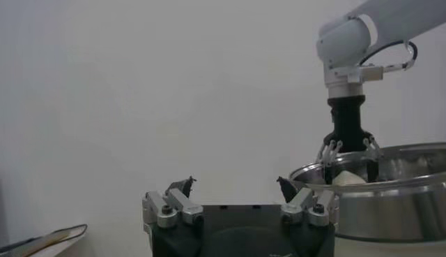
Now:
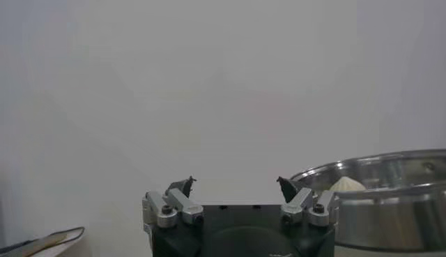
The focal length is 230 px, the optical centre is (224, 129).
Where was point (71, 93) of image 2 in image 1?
[70, 92]
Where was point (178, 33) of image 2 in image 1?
[177, 30]
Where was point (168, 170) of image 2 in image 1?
[169, 167]
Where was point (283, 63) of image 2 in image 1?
[282, 59]
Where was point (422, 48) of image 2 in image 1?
[420, 42]
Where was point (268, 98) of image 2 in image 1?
[267, 94]
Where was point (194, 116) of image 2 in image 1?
[193, 113]
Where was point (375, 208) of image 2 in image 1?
[375, 200]
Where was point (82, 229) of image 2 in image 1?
[85, 226]
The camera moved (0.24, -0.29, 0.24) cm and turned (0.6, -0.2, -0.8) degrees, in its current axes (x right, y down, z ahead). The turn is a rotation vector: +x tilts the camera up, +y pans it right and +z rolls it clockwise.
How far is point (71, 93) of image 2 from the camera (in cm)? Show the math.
Same point in image 1: (70, 92)
Lens distortion: small
Corrected for the turn = (70, 92) rotated by (-0.6, 0.2, 0.8) degrees = (72, 92)
Disparity in x = 72 - 71 = 1 px, too small to triangulate
Depth: about 67.3 cm
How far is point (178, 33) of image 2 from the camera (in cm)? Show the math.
Same point in image 1: (177, 30)
Lens distortion: small
Corrected for the turn = (177, 30) rotated by (-0.6, 0.2, 0.8) degrees = (179, 32)
Disparity in x = 179 - 178 = 1 px, too small to triangulate
Depth: about 69.1 cm
